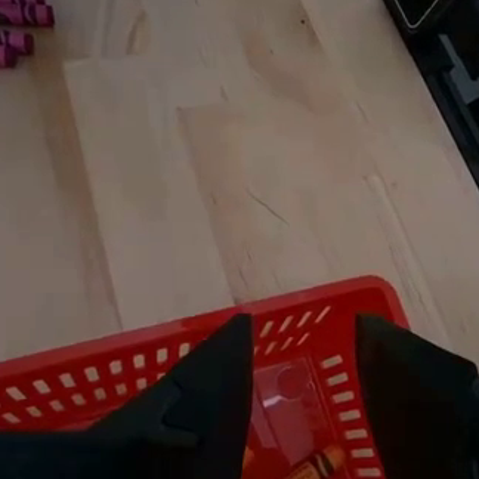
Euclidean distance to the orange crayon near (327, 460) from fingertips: 0.098m
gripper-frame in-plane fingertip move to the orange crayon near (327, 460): 0.012m right / 0.083m down
